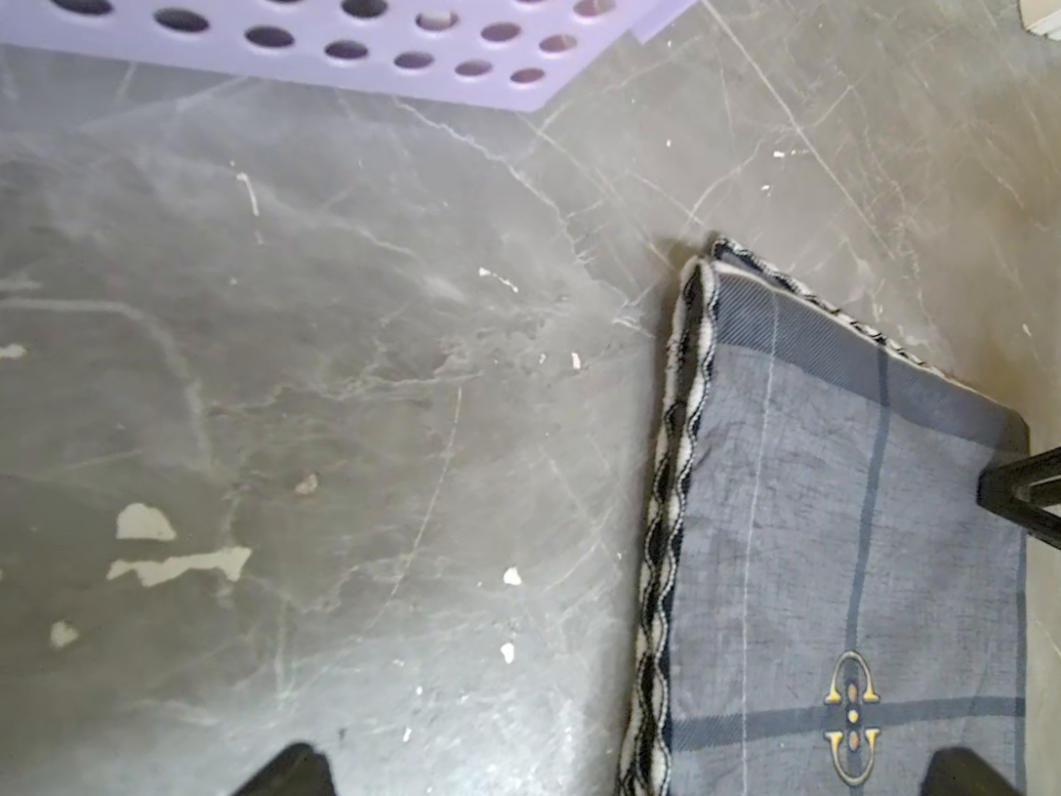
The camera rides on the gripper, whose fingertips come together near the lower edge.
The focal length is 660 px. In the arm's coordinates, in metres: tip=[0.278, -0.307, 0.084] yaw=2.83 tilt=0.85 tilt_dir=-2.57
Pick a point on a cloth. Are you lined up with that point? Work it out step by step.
Cloth: pixel (831, 574)
Spot straight below the gripper: (425, 677)
Error right in the image ~ 0.148 m
Error up in the image ~ 0.017 m
Image right, in the arm's axes = (cos(yaw), sin(yaw)) = (cos(2.83), sin(2.83)) = (-0.952, 0.307)
Image up, in the arm's axes = (-sin(yaw), cos(yaw)) = (-0.307, -0.952)
Move = error right * image right + error up * image up = 0.148 * (-0.952, 0.307) + 0.017 * (-0.307, -0.952) = (-0.146, 0.029) m
Goal = tip + move = (0.278, -0.307) + (-0.146, 0.029) = (0.132, -0.278) m
Distance to move = sqrt((-0.146)**2 + 0.029**2) = 0.149 m
Lined up (within 0.02 m)? 0.149 >= 0.02, so no
